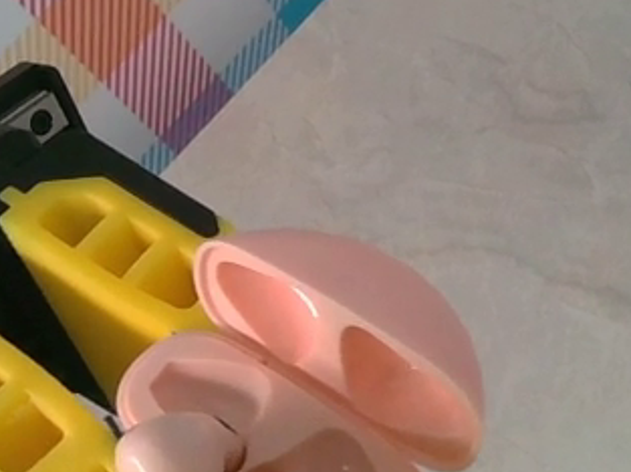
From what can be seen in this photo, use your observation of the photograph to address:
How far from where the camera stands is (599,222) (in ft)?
1.62

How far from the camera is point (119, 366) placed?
0.14 metres

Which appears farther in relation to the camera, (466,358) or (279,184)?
(279,184)

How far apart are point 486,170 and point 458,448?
1.555ft

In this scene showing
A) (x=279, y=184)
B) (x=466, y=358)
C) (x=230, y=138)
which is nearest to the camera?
(x=466, y=358)

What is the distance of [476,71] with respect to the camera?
2.008 feet

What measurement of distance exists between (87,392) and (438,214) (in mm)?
413

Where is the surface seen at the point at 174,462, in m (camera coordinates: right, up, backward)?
(-0.017, -0.028, -0.097)

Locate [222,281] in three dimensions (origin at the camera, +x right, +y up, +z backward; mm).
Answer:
(-13, -7, -114)

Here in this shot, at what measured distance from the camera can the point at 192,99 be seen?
2.619ft

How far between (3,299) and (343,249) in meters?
0.09

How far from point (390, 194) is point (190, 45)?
0.29 metres

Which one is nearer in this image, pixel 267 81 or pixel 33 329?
pixel 33 329

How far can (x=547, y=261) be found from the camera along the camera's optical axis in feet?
1.64

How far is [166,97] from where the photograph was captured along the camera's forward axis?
30.70 inches

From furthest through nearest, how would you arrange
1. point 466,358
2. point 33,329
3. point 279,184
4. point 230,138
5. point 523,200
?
point 230,138 → point 279,184 → point 523,200 → point 33,329 → point 466,358

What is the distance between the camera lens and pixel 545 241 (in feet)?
1.66

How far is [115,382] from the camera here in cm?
15.3

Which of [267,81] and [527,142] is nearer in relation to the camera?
[527,142]

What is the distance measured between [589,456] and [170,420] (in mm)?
375

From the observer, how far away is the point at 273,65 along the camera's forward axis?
742 millimetres

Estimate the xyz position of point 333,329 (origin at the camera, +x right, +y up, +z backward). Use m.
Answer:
(0.002, -0.012, -0.104)

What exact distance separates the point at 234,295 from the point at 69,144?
5.7cm
